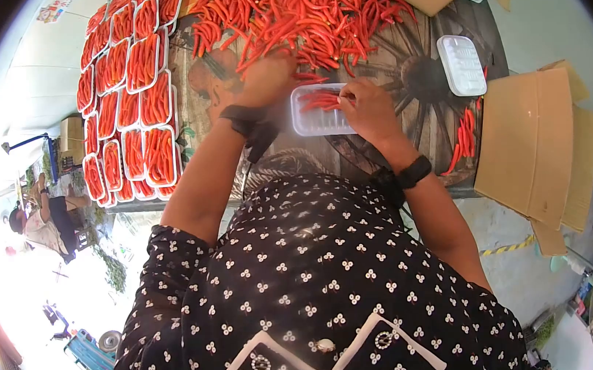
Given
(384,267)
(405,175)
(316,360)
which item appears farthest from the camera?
(405,175)

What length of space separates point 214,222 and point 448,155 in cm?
46.0

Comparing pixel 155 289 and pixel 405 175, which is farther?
pixel 405 175

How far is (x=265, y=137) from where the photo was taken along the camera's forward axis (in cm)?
34.3

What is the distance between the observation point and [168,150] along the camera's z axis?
0.421 meters

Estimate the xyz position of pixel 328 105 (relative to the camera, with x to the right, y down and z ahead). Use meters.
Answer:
(0.059, -0.152, 0.406)

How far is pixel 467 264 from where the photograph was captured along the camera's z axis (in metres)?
0.205

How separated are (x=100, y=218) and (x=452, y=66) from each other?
2298 millimetres

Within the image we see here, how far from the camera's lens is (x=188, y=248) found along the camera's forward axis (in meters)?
0.204

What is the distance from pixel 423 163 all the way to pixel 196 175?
1.023ft

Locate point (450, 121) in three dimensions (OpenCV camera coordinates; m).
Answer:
(0.321, -0.143, 0.382)

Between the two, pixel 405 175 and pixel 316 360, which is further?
pixel 405 175

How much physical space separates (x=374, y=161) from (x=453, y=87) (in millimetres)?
241

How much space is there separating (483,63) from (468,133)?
188 millimetres

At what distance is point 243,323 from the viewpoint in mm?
126

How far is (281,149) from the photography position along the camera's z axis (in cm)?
44.0

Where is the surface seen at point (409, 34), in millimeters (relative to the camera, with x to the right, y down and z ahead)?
(228, -324, 348)

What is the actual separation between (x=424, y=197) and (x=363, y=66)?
0.277 metres

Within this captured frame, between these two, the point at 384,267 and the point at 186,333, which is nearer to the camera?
the point at 186,333

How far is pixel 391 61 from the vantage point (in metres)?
0.369

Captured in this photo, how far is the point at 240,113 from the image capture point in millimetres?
283

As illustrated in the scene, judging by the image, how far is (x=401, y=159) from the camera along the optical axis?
0.982 feet

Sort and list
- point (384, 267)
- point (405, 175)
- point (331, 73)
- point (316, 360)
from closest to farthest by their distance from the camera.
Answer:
point (316, 360)
point (384, 267)
point (405, 175)
point (331, 73)
